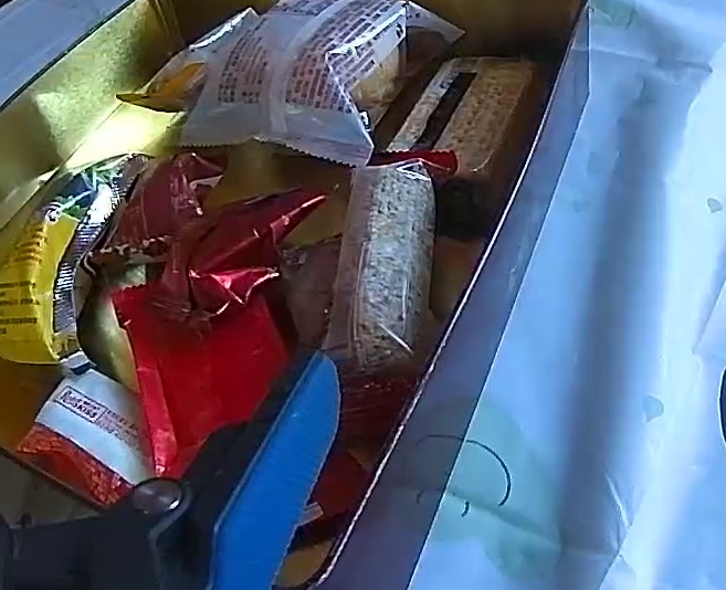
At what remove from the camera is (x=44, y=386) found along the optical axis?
0.26m

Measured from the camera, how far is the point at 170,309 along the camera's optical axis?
0.24 metres

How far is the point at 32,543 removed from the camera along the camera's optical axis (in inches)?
3.25

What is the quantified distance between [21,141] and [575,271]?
296mm

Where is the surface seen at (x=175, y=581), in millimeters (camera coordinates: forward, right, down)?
(76, -24, 35)

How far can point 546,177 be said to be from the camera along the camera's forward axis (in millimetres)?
242

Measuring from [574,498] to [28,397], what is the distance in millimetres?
215

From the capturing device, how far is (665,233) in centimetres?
23.9

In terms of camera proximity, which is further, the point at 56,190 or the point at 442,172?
the point at 56,190

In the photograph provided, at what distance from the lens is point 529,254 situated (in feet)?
0.80

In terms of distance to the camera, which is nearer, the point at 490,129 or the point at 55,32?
the point at 490,129

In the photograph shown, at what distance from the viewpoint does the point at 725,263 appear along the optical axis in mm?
227

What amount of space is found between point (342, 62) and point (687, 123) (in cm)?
15.8

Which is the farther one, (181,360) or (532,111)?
(532,111)

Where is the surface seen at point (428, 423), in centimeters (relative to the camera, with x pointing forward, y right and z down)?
(16.9, 1.5, 3.2)

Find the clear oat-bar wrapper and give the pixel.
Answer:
(382, 280)

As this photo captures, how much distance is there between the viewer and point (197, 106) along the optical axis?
0.963 feet

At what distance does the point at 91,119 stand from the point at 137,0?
7.8 cm
